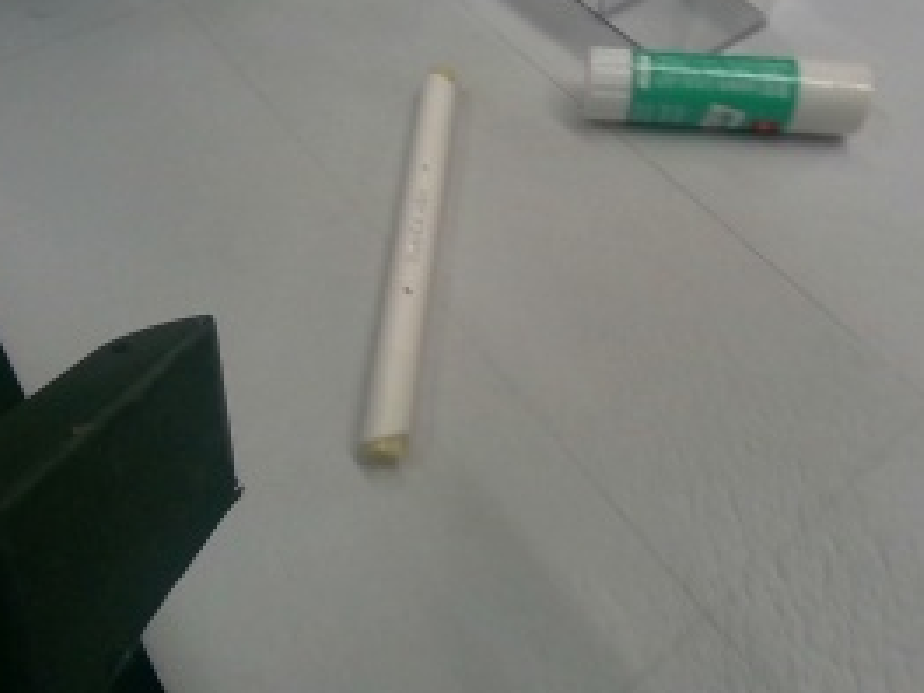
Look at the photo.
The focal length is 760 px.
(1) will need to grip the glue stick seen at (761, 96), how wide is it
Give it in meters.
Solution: 0.023 m
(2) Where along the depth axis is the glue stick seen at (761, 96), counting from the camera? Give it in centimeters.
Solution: 25.6 cm
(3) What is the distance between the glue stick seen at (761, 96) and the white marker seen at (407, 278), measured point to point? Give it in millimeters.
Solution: 134 mm
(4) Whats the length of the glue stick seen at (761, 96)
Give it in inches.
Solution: 3.8 in
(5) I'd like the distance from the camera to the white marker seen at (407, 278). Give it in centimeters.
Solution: 22.1 cm
